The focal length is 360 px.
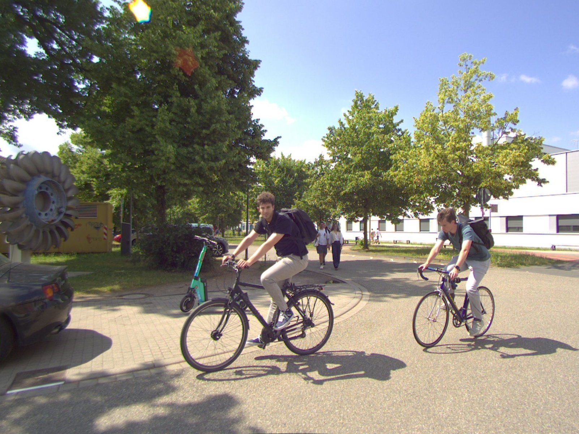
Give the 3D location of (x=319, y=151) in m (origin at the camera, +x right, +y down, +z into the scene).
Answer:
(1.94, -4.07, 22.94)

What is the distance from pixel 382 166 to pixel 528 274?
41.6 feet

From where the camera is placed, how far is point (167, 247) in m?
10.8

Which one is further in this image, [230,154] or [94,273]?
[230,154]

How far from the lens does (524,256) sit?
51.6 feet

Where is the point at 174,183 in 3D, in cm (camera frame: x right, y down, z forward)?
(-335, -93, 1039)

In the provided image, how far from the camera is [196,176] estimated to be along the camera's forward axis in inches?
412

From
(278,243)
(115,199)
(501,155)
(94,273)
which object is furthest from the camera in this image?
(115,199)

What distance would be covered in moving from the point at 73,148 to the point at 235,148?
2454 centimetres

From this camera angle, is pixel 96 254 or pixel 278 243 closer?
pixel 278 243

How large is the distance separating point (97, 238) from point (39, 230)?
391 inches

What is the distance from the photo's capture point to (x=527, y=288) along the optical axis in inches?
332

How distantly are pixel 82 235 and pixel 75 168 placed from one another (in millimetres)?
15108

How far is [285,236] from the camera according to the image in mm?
3740

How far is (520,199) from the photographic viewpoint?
32227 millimetres

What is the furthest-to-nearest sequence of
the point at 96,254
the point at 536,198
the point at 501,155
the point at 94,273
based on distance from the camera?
the point at 536,198 > the point at 96,254 > the point at 501,155 > the point at 94,273

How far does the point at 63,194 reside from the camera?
9.90 meters

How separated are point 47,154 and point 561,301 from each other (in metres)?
12.2

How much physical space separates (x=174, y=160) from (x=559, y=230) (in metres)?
32.1

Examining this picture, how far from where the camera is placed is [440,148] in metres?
15.4

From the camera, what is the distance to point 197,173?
11023 mm

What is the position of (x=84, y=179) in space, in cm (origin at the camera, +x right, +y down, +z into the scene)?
(-1607, -284, 2806)
